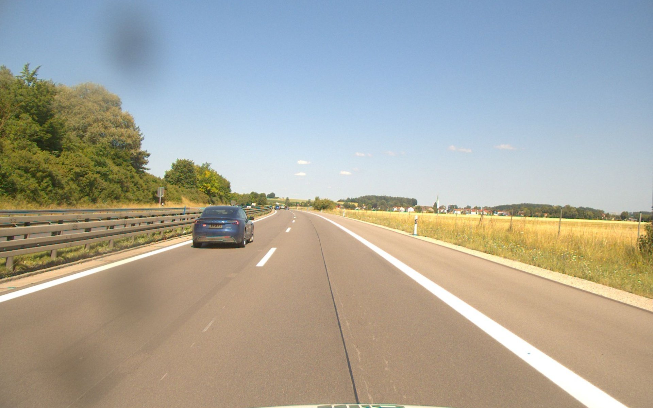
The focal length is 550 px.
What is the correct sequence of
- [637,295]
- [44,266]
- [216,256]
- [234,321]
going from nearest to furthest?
[234,321]
[637,295]
[44,266]
[216,256]

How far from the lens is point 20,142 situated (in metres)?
51.9

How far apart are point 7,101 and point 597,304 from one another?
58274 millimetres

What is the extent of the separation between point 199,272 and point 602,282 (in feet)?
29.3

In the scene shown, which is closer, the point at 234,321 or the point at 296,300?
the point at 234,321

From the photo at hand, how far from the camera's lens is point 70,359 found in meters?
5.35

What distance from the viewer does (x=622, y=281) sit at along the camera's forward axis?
37.1ft

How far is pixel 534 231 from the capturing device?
77.8 ft

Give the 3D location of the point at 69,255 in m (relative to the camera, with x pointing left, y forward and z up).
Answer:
(6.75, 14.15, -1.33)

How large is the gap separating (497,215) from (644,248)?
1374 centimetres

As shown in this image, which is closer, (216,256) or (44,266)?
(44,266)

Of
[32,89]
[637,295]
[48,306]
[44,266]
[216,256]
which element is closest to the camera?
[48,306]

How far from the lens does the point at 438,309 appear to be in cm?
815

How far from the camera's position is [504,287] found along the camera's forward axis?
10563 millimetres

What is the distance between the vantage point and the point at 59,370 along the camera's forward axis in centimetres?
505

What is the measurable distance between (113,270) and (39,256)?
1900 millimetres

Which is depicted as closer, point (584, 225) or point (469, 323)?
point (469, 323)

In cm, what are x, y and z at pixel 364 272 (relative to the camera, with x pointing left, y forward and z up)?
(-74, 1270, -158)

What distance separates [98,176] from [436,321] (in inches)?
2654

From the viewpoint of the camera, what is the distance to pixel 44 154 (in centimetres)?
5665

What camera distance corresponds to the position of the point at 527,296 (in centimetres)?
941

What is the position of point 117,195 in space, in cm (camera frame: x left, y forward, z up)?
(2769, 7104, 63)

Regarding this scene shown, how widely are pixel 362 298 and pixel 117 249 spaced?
36.5 ft
